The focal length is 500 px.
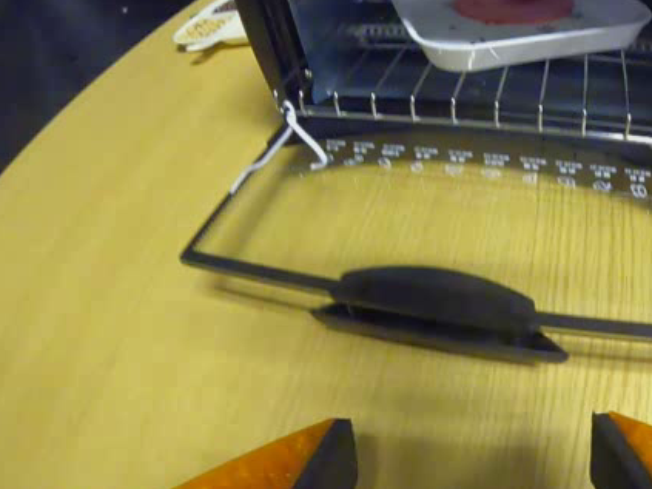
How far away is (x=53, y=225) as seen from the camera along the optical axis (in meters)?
0.40

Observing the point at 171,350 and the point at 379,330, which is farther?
the point at 171,350

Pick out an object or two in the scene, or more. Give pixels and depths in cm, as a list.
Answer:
- toaster oven (554, 10): 24.9 cm
- door handle (440, 304): 19.9 cm

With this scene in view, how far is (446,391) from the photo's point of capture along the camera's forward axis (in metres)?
0.22

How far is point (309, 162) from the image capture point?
13.57 inches

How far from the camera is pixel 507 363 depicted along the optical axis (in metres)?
0.22

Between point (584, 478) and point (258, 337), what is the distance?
0.594 ft

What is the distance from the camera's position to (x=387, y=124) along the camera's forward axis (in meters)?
0.29

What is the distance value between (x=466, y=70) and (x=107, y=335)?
0.29 meters

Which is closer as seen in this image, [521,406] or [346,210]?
[521,406]

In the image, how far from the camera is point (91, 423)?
26.9cm

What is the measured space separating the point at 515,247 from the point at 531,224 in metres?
0.02

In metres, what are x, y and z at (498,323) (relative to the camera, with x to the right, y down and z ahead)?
(0.068, 0.037, 0.192)

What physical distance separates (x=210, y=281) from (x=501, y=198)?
0.18 metres

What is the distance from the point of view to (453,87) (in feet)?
0.88

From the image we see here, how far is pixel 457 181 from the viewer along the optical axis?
0.29 meters

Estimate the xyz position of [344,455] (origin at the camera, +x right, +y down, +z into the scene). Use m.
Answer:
(0.002, 0.074, 0.144)

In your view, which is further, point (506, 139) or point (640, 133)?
point (506, 139)
